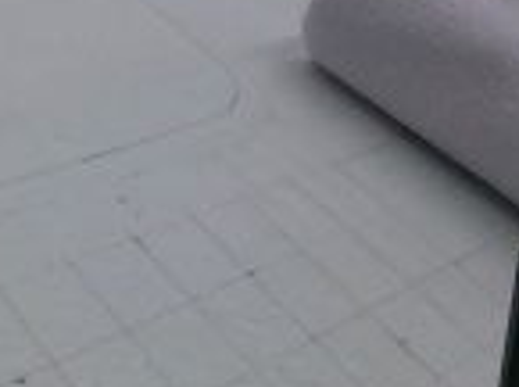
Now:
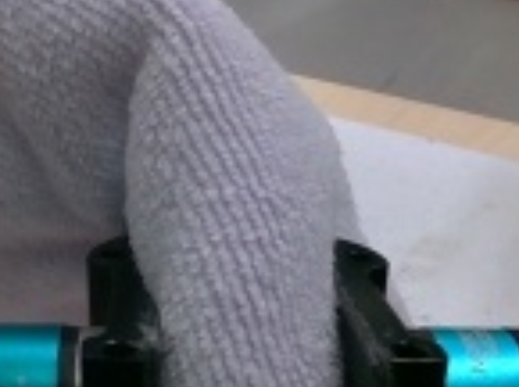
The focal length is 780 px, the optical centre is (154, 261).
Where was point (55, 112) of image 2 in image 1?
out of view
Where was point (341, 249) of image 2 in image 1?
on the gripper
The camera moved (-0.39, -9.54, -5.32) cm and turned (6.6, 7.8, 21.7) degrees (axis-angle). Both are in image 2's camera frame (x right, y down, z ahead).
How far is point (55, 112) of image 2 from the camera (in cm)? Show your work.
In image 1: out of view, so can't triangulate
Depth ≈ 9.3 cm
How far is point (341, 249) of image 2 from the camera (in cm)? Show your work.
In image 1: it moves with the camera, so can't triangulate
Depth ≈ 9.6 cm
